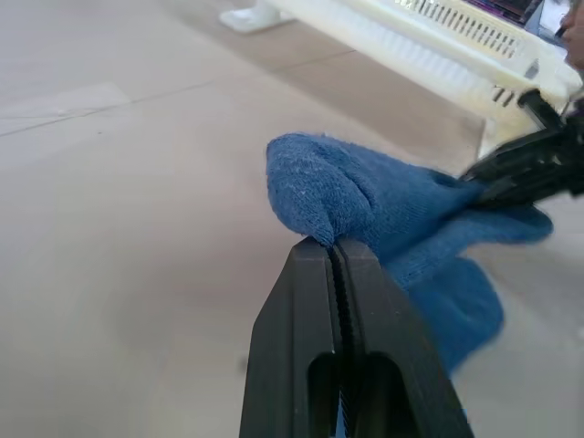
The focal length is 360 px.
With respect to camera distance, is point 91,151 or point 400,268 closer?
point 400,268

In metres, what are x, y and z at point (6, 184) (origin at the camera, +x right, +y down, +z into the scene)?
(-0.169, -0.021, 0.210)

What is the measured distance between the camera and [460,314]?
0.719 feet

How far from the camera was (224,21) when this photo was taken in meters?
0.46

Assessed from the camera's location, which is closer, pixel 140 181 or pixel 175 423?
pixel 175 423

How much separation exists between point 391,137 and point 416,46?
0.09 metres

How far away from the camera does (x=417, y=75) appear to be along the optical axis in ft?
1.14

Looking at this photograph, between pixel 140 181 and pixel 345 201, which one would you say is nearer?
pixel 345 201

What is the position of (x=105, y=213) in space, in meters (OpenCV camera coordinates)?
(-0.113, -0.005, 0.216)

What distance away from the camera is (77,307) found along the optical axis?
0.17m

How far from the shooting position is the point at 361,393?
0.06 metres

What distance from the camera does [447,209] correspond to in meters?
0.18

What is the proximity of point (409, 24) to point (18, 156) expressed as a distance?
32.3 cm

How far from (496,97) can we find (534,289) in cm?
17.0

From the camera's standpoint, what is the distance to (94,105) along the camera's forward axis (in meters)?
0.28

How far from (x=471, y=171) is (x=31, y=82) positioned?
33.2 centimetres

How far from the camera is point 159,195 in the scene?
237mm

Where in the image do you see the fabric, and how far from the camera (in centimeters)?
[383,196], 12.2 centimeters
